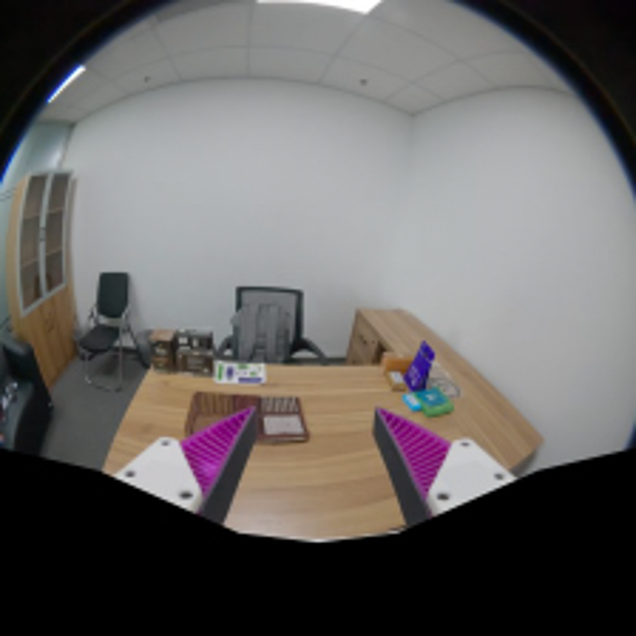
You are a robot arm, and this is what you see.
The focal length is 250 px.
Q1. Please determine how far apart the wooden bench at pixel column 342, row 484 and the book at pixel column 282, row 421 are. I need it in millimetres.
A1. About 260 mm.

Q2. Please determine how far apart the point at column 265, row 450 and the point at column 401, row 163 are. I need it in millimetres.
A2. About 2314 mm.

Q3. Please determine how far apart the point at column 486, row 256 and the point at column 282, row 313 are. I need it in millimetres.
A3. About 1247 mm.

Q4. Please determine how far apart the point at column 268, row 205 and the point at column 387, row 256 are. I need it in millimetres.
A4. About 1119 mm.

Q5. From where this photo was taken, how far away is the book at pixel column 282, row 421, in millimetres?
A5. About 688 mm.

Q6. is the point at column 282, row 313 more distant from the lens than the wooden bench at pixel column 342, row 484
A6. Yes.

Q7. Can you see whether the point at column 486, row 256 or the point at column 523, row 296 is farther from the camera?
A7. The point at column 486, row 256.

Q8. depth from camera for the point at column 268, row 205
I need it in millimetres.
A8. About 1741 mm.

